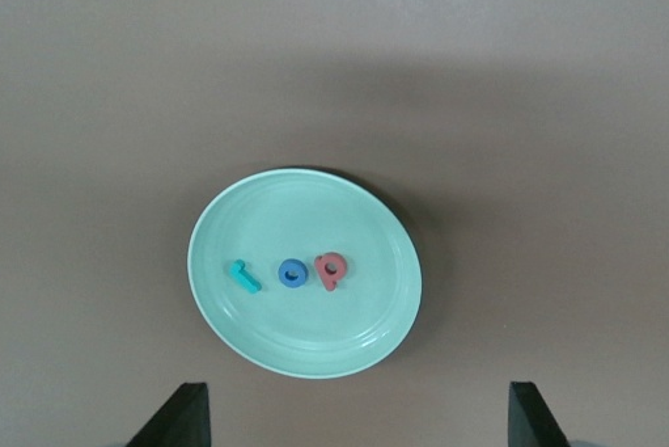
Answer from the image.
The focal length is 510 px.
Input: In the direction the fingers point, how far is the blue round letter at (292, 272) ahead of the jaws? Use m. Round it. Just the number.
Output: 0.28
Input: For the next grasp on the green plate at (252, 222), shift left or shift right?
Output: left
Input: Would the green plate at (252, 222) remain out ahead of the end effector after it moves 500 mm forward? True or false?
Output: false
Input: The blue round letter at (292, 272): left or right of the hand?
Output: left
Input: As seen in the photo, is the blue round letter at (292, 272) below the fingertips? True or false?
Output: false
